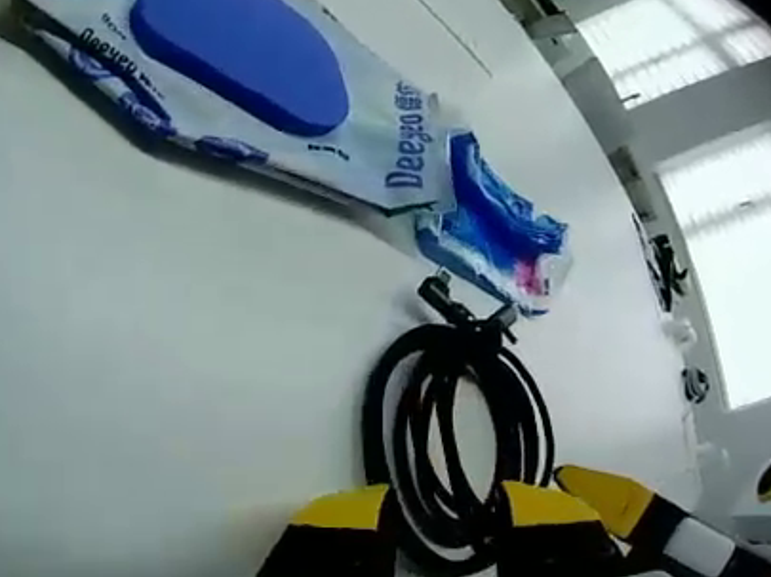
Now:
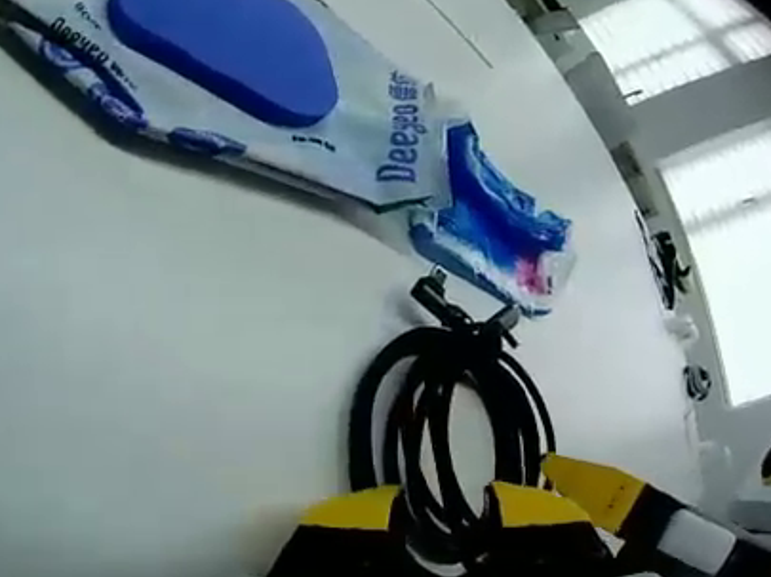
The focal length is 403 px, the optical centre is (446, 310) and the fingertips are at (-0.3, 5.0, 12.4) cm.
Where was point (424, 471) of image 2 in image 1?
[432, 460]
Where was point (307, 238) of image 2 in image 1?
[318, 242]
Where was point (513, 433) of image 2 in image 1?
[513, 427]
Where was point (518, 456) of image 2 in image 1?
[519, 449]
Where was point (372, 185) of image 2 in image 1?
[382, 191]
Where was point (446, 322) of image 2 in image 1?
[451, 319]
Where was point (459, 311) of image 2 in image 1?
[463, 309]
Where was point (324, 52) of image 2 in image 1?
[335, 65]
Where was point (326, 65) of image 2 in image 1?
[337, 78]
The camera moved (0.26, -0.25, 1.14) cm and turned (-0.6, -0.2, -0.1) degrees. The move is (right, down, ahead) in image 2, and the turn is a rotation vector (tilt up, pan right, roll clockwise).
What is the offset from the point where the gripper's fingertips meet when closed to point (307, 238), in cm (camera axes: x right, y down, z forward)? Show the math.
Match in image 1: (318, 242)
Lens distortion: too large to triangulate
Depth by eye ~ 13.4 cm
Right of the camera ~ -4.9 cm
Down from the camera ~ -2.5 cm
Offset = (right, down, depth) - fingertips = (-4.9, -2.5, 13.4) - (-0.3, 5.0, 12.4) = (-4.6, -7.5, 1.0) cm
Is that point where the fingertips would close? no
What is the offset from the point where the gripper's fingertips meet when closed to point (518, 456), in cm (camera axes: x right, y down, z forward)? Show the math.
Match in image 1: (519, 449)
Lens distortion: too large to triangulate
Depth by eye ~ 18.1 cm
Right of the camera ~ 3.4 cm
Down from the camera ~ 6.9 cm
Offset = (right, down, depth) - fingertips = (3.4, 6.9, 18.1) - (-0.3, 5.0, 12.4) = (3.7, 1.9, 5.7) cm
Is that point where the fingertips would close? no
